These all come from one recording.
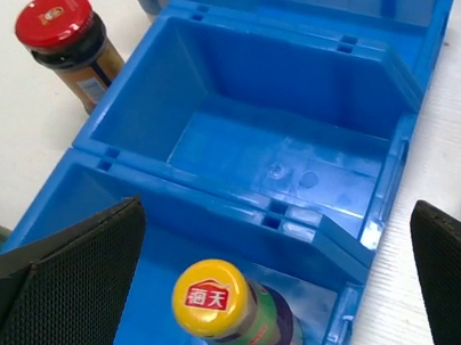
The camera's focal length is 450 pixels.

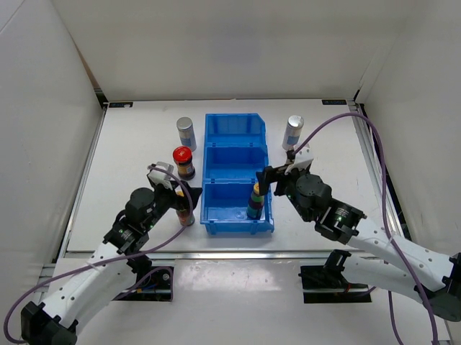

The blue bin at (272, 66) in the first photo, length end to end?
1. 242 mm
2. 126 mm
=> 1
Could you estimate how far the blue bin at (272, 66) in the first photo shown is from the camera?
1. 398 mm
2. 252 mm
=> 1
